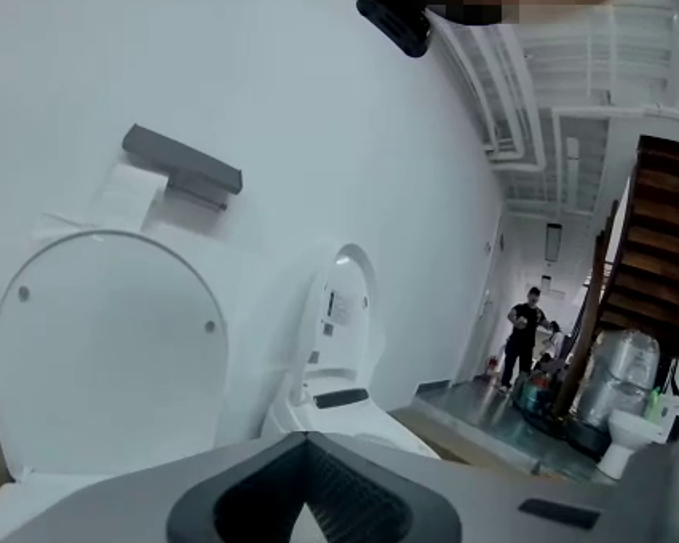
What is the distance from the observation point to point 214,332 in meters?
0.337

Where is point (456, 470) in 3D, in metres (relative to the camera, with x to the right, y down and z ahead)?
(0.042, 0.065, 0.063)

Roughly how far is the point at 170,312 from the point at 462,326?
2293mm

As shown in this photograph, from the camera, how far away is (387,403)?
1.370 meters

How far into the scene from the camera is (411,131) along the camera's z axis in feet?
3.800

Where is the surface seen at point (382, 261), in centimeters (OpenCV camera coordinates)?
(19.4, -4.8, 110.4)

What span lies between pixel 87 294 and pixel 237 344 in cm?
49.6

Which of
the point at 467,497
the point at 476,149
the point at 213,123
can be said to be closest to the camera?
the point at 467,497

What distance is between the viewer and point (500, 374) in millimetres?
3115

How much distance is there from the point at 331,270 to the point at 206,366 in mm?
539

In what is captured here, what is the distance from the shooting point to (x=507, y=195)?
266.7cm

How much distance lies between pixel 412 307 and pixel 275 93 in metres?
1.191

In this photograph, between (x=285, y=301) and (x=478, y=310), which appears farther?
(x=478, y=310)

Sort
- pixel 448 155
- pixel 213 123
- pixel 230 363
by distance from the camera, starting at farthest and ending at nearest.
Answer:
pixel 448 155, pixel 230 363, pixel 213 123

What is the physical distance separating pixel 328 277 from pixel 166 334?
0.487m

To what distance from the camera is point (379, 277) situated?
1104 mm

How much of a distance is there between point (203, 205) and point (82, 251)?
15.00 inches

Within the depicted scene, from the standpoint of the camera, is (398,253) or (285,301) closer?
(285,301)

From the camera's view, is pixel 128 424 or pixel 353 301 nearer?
pixel 128 424

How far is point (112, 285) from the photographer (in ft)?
0.781

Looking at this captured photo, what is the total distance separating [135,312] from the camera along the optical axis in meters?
0.257

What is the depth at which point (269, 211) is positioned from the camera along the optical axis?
27.45 inches

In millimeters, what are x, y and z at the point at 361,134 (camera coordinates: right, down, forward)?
(98, -541, 926)
